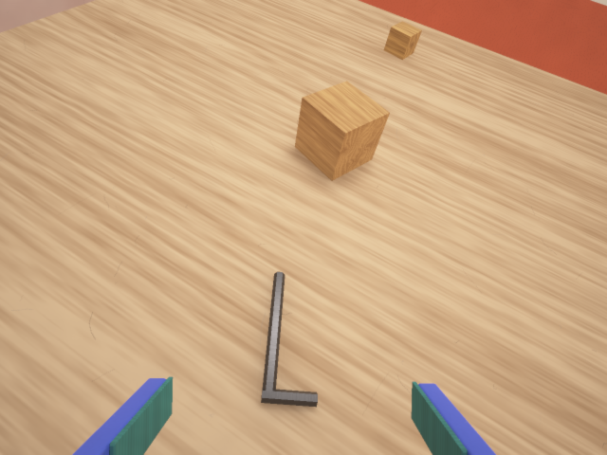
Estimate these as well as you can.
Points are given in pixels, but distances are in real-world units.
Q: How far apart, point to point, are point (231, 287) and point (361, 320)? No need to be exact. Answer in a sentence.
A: A straight line from point (231, 287) to point (361, 320) would be 3 inches long.
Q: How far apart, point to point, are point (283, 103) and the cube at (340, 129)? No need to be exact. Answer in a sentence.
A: A straight line from point (283, 103) to the cube at (340, 129) would be 5 inches long.
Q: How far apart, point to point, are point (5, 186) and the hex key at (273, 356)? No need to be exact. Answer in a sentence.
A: A straight line from point (5, 186) to the hex key at (273, 356) would be 9 inches long.
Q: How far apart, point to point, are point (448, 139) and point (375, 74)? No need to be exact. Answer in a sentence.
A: A straight line from point (448, 139) to point (375, 74) would be 5 inches long.
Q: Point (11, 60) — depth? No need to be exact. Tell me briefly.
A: The z-distance from the camera to point (11, 60) is 13 inches.
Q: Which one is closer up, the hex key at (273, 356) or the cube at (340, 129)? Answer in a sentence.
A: Of the hex key at (273, 356) and the cube at (340, 129), the camera is closer to the hex key.
